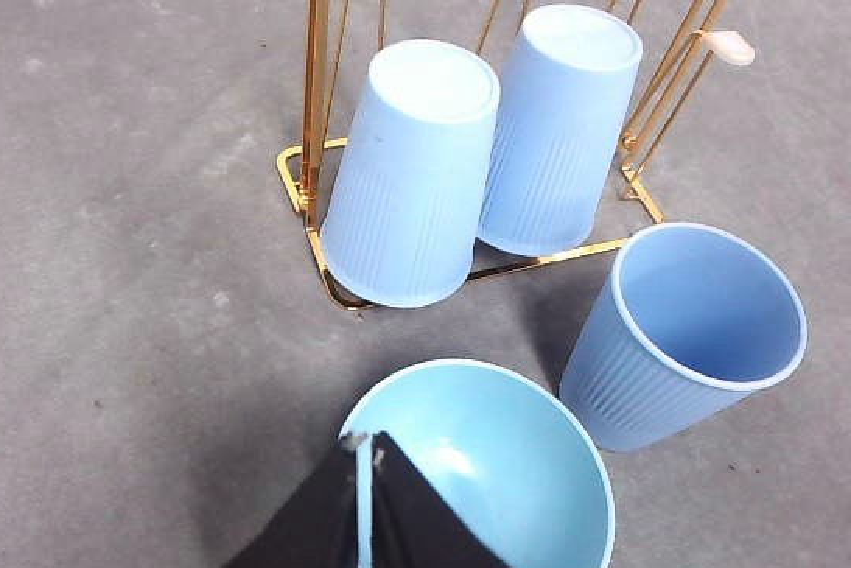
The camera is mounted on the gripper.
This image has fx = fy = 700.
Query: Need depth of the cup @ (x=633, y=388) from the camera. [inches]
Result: 12.4 inches.
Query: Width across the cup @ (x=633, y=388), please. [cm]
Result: 8.3 centimeters.
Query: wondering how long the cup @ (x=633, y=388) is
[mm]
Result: 116 millimeters.
